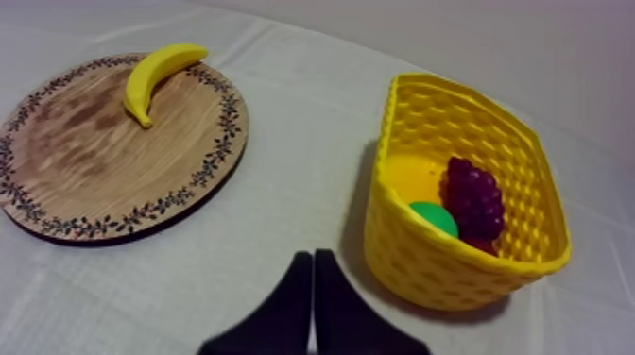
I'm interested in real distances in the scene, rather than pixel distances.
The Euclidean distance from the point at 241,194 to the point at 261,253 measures 6.6 centimetres.
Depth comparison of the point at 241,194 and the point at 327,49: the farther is the point at 327,49.
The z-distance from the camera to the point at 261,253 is 30.1 centimetres.
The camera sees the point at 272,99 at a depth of 45.0 centimetres.
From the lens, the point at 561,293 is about 34.1 centimetres away.
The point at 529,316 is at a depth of 31.2 centimetres.
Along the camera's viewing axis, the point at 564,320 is 31.6 centimetres out.
